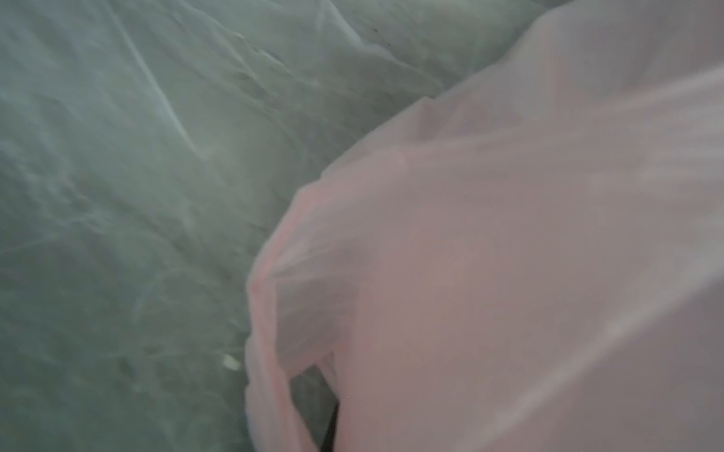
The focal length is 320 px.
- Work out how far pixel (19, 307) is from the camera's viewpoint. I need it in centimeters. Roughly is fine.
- 9 centimeters
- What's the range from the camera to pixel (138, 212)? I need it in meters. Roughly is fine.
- 0.10 meters
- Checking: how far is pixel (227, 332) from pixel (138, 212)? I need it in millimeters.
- 48 millimeters
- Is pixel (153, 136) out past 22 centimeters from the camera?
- no
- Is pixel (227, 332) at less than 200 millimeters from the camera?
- yes
